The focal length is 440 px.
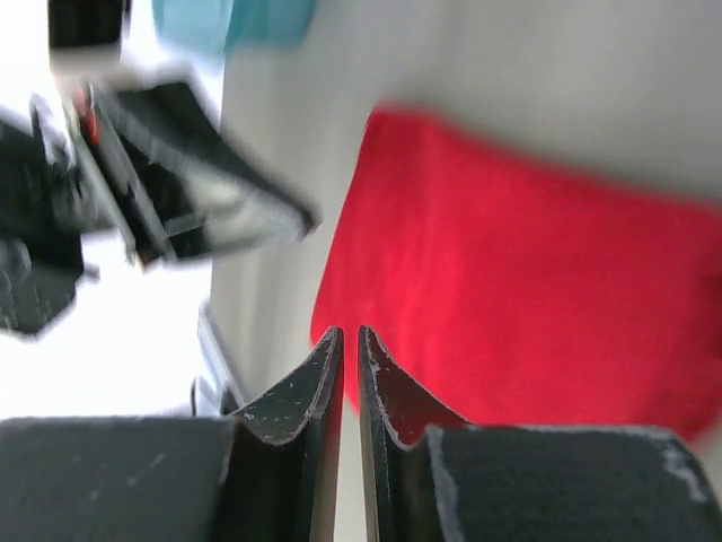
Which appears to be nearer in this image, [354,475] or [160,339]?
[354,475]

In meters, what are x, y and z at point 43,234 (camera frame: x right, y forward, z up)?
(-0.215, 0.295, 0.027)

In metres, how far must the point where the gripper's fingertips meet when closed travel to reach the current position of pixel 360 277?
0.171

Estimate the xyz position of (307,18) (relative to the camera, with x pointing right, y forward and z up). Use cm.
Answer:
(-4.9, 39.8, 23.2)

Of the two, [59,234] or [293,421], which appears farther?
[59,234]

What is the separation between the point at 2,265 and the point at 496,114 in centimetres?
32.2

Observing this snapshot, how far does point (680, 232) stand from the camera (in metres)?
0.165

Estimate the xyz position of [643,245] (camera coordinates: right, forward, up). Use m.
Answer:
(0.111, 0.172, 0.011)

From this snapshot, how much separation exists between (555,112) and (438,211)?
0.079 m

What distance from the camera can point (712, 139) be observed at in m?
0.161

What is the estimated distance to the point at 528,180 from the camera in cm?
21.8

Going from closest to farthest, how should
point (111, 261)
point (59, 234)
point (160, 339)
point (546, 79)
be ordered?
point (546, 79) < point (59, 234) < point (111, 261) < point (160, 339)

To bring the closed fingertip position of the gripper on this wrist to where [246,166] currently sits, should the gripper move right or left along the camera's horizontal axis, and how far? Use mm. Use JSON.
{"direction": "left", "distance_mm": 58}

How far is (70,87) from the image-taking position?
0.712ft

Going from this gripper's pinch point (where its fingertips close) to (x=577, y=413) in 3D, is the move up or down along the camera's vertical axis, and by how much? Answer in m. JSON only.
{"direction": "down", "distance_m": 0.040}

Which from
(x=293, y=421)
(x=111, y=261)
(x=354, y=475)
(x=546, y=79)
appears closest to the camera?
(x=293, y=421)

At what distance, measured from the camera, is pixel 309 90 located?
418mm

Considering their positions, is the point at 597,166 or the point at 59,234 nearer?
the point at 597,166

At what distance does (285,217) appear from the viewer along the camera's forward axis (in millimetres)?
221

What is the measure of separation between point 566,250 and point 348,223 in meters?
0.170

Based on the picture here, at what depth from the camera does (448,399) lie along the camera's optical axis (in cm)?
24.6

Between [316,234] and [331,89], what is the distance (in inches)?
5.19

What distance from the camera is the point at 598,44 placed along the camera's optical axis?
0.192 meters

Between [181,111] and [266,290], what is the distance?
339 mm

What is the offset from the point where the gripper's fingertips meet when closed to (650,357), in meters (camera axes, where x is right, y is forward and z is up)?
(0.114, 0.018, -0.011)

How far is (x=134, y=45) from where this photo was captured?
617 mm

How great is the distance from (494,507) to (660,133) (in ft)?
0.644
